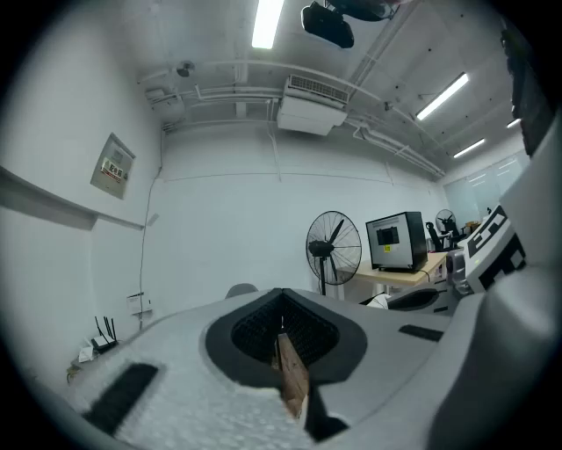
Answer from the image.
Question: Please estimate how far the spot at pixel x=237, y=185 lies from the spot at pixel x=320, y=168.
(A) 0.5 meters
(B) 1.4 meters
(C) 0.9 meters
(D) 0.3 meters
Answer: B

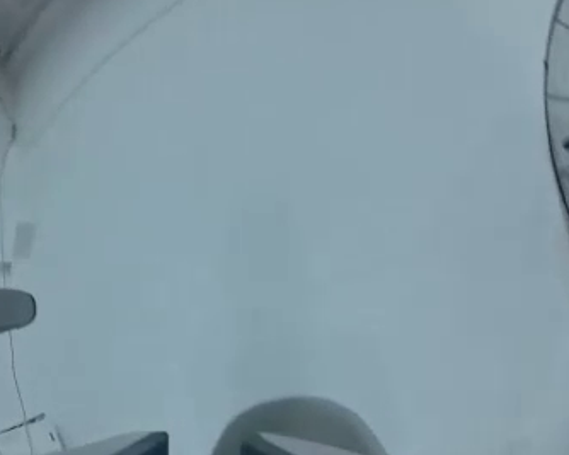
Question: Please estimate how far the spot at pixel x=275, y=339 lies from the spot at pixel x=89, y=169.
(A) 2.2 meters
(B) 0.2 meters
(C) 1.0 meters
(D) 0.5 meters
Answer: C

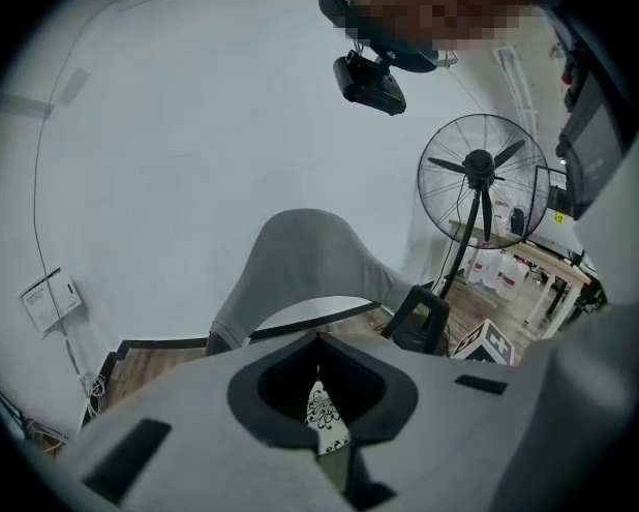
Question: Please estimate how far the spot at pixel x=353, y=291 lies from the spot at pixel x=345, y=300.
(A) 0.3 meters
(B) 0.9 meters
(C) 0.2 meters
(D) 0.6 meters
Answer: D

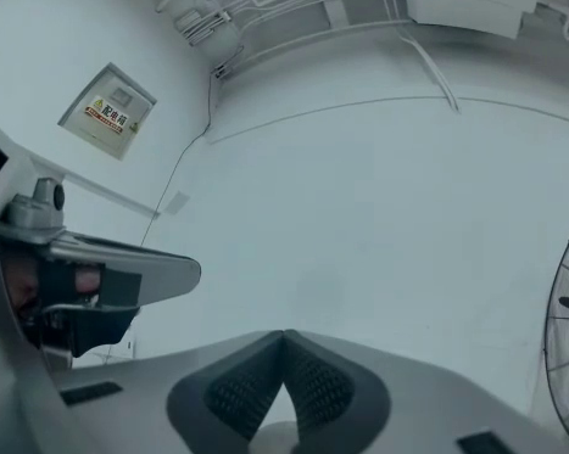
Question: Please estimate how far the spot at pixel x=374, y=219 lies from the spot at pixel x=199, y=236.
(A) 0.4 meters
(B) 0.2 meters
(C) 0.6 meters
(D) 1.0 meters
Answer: D

